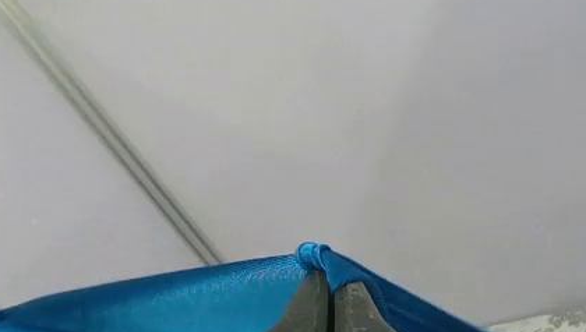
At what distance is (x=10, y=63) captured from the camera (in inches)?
41.81

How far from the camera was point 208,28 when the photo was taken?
0.930 meters

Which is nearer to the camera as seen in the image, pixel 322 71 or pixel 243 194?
pixel 322 71

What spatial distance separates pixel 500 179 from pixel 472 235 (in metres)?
0.114

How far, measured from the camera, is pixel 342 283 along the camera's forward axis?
132mm

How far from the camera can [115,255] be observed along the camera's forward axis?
1.067 m

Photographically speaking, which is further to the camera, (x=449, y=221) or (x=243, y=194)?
(x=243, y=194)

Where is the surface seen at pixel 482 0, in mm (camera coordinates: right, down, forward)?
(230, -200, 732)

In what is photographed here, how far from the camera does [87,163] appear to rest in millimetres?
1091

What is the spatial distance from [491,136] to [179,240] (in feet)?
2.080

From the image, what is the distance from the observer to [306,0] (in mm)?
836

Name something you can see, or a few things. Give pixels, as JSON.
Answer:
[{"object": "napkin", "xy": [144, 322]}]

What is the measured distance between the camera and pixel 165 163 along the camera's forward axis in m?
1.128

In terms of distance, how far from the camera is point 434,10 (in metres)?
0.763

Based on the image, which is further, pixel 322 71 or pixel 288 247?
pixel 288 247

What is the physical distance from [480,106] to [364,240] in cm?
32.2

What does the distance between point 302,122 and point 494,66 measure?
0.306 m

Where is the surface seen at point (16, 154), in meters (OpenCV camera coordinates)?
(-0.447, -0.018, 1.013)
